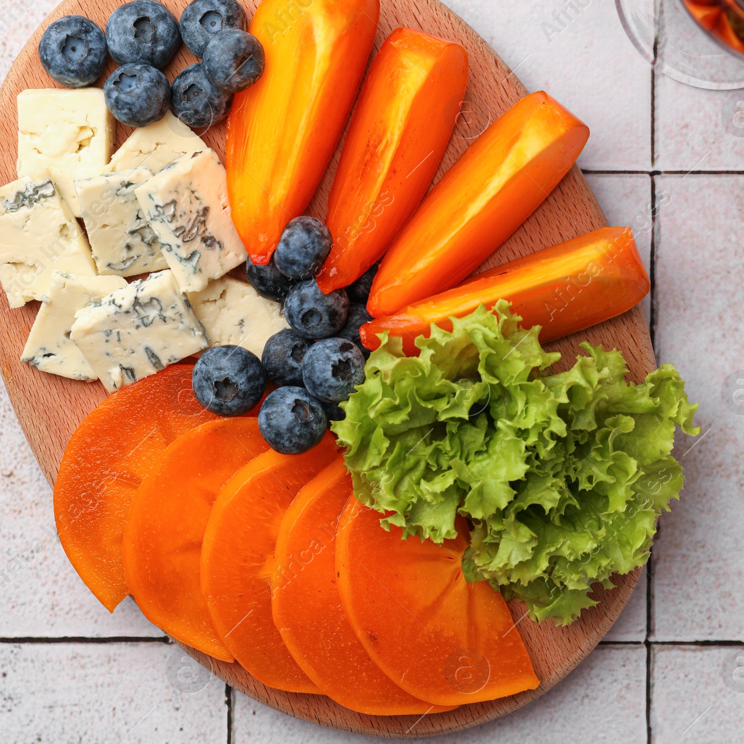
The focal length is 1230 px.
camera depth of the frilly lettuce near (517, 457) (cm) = 31.3
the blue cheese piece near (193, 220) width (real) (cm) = 2.2
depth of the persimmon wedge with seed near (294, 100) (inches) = 13.3
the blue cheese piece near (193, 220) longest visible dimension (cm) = 3.6
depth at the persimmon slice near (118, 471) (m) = 0.347
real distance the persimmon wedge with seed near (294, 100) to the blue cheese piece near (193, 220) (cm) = 4.3
